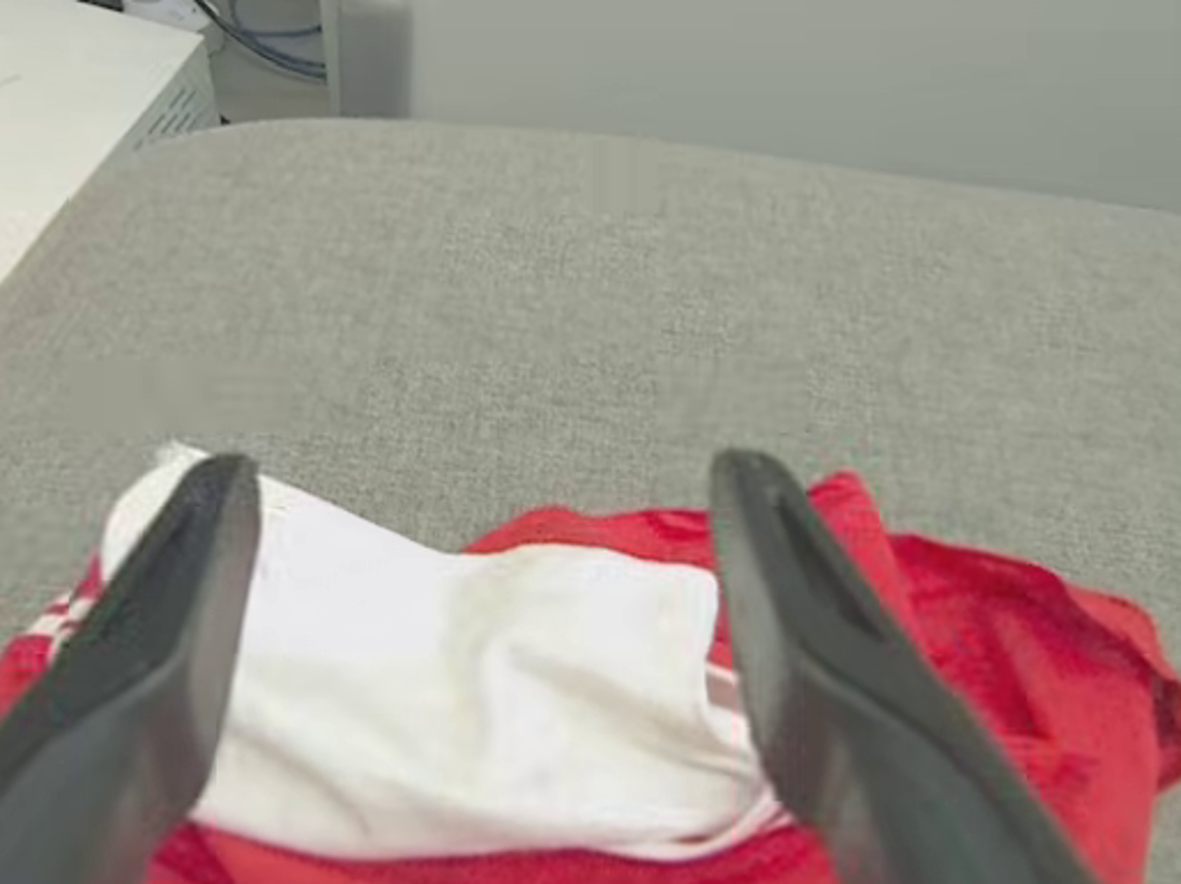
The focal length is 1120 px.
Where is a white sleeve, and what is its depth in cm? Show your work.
Location: (461, 707)
Edges: (479, 853), (542, 546)
Apparent span = √((542 - 479)² + (853 - 546)²) = 313 px
Actual span ≈ 5.4 cm
Depth = focal length · actual span / apparent span = 1120 · 5.4 / 313 = 19.3 cm
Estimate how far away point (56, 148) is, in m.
0.644
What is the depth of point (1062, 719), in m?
0.228
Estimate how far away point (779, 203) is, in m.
0.366
